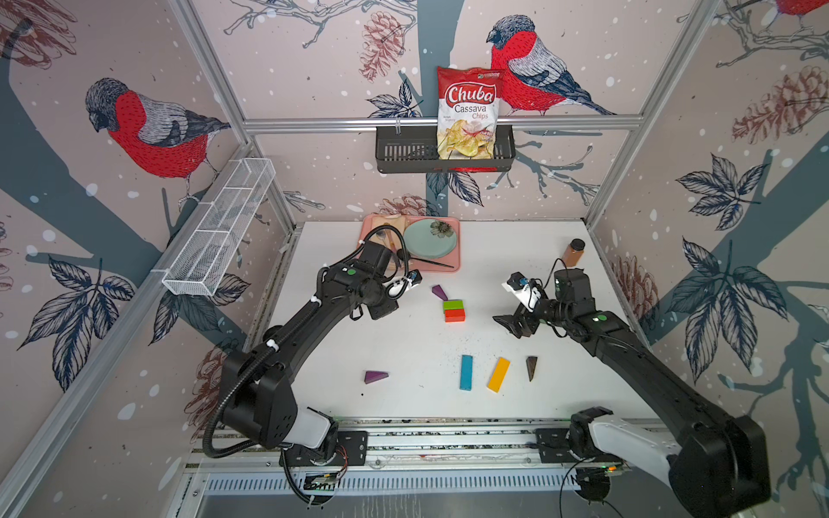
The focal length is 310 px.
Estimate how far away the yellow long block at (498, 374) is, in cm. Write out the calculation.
Endpoints: (492, 390), (505, 357)
Real span ≈ 9.7 cm
Apparent span = √((505 - 492)² + (390 - 357)²) = 35 px
Depth = focal length · real span / apparent span = 310 · 9.7 / 35 = 85.9 cm
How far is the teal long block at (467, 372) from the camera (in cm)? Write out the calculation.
Endpoints: (467, 354), (467, 390)
Real span ≈ 9.4 cm
Apparent span = 390 - 354 = 36 px
Depth = focal length · real span / apparent span = 310 · 9.4 / 36 = 80.9 cm
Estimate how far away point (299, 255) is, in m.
1.142
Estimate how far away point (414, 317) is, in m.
0.976
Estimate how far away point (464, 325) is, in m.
0.953
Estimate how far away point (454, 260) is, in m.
1.116
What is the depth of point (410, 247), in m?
1.120
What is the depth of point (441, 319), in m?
0.969
